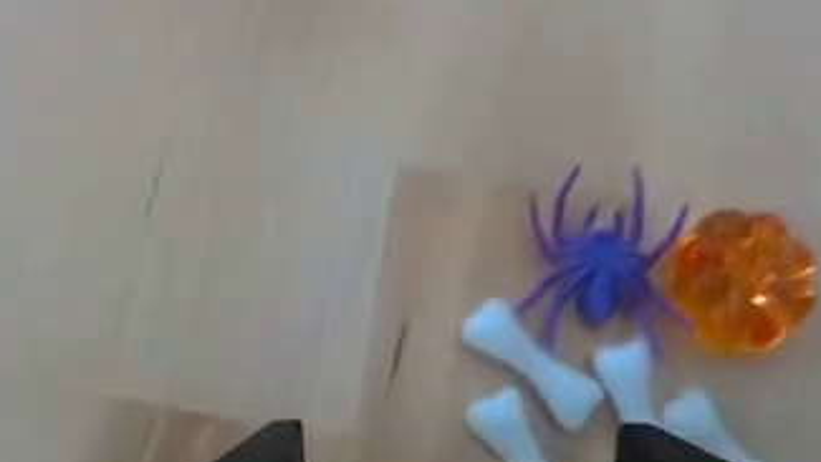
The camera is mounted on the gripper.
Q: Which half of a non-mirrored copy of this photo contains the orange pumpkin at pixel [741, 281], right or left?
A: right
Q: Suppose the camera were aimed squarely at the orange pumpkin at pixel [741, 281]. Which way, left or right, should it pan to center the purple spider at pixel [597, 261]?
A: left
